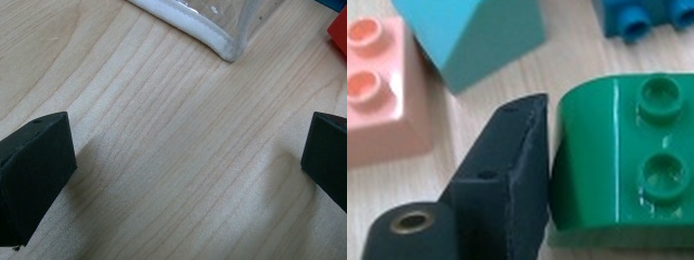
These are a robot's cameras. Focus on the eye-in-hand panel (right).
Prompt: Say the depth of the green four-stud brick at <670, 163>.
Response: Approximately 7.7 cm.

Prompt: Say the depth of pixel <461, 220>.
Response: Approximately 7.2 cm.

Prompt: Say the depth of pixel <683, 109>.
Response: Approximately 8.2 cm.

